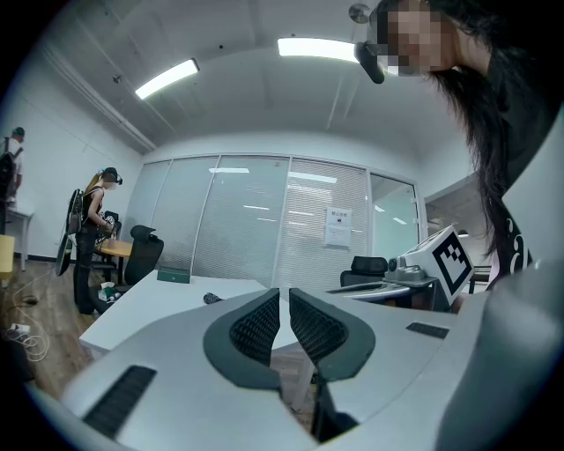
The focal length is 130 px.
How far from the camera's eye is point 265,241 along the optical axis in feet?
5.062

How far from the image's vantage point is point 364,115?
6.060 ft

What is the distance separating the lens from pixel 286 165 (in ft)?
5.677

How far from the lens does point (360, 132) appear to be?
1797 millimetres

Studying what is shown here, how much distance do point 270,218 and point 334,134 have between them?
1.686m

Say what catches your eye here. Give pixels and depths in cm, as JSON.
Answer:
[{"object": "umbrella", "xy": [211, 298], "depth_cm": 63.2}]

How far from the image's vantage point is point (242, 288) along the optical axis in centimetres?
103.7

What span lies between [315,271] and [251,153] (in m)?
1.807

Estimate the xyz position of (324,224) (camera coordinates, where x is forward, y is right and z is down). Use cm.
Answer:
(154.4, 49.1, -1.3)

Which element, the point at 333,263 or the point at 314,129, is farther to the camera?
the point at 314,129

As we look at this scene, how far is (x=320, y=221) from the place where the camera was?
1553 millimetres

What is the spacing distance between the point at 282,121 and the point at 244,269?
231.6 centimetres

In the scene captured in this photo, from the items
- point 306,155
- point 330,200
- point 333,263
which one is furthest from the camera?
point 306,155

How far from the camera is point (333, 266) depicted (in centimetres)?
144.2

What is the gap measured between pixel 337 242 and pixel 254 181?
4.334 ft

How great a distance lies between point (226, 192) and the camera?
5.567ft

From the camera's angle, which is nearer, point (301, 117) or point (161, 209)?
point (161, 209)

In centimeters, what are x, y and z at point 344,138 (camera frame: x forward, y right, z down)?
(178.7, 96.0, -137.7)
